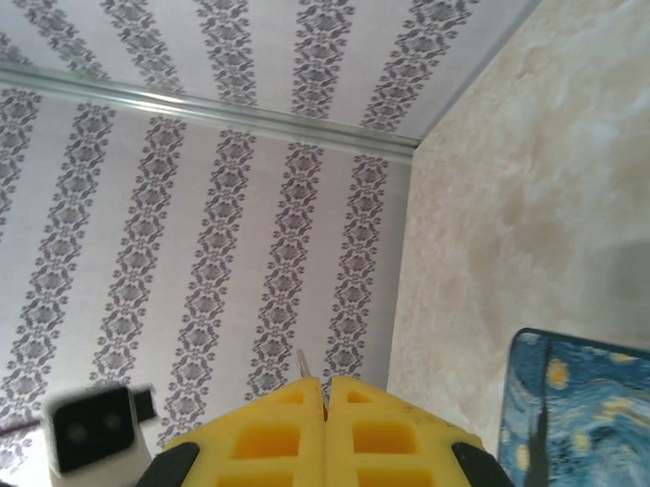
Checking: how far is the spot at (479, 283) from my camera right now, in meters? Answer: Around 0.413 meters.
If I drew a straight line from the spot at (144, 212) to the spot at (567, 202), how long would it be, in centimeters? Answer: Around 68.2 centimeters.
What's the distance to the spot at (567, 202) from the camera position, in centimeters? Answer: Around 29.8 centimeters.
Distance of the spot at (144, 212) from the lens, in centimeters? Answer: Around 74.0 centimeters.
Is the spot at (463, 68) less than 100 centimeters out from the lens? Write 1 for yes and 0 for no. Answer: 1
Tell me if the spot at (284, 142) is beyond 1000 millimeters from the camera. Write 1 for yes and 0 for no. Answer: 0
